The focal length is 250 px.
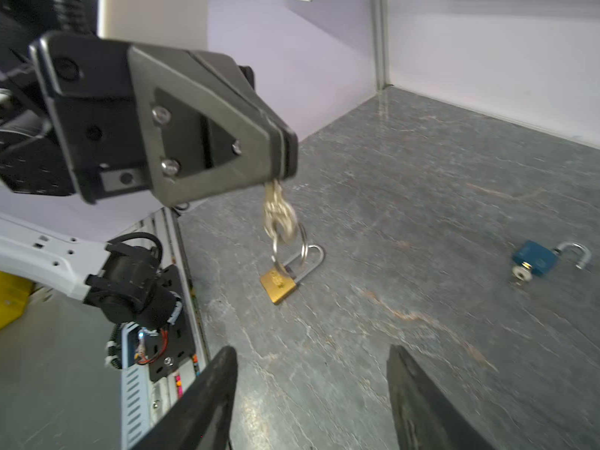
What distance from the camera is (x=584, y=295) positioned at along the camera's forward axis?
292 millimetres

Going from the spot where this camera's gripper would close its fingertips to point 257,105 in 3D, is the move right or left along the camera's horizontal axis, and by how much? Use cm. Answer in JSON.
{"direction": "left", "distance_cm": 2.0}

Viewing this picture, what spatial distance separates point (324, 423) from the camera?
301 mm

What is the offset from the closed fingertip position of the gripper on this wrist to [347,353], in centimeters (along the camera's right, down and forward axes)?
(6.1, 11.1, 24.1)

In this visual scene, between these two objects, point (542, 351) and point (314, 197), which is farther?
point (314, 197)

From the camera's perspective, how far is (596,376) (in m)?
0.249

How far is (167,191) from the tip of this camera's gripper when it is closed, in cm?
9.9

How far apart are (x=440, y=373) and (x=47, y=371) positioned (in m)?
0.633

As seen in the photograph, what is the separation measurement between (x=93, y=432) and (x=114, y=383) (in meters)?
0.057

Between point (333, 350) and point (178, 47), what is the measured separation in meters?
0.343

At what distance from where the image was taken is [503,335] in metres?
0.294

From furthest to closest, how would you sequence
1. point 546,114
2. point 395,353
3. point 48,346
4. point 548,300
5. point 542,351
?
point 48,346 → point 546,114 → point 548,300 → point 542,351 → point 395,353

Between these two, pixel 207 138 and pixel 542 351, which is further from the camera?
pixel 542 351

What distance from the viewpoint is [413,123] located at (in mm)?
596

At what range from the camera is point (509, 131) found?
0.489 metres

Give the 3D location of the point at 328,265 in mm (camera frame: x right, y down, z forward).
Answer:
(50, 64, 427)

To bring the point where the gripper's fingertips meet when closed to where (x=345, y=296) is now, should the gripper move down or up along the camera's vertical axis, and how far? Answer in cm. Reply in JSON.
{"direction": "down", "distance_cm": 5.4}

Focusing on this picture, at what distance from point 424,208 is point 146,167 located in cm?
42.6

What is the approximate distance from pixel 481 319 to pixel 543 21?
498mm

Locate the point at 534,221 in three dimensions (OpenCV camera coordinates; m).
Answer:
(0.353, -0.005, 0.364)

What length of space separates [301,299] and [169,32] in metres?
0.353

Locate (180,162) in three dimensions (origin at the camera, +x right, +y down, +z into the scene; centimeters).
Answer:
(-5.6, -2.8, 12.2)

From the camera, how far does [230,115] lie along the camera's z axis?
8.9cm

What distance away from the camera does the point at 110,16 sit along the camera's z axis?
0.350 ft

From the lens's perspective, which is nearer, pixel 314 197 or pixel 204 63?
pixel 204 63

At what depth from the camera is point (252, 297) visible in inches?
17.20

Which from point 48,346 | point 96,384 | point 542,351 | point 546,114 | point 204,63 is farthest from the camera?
point 48,346
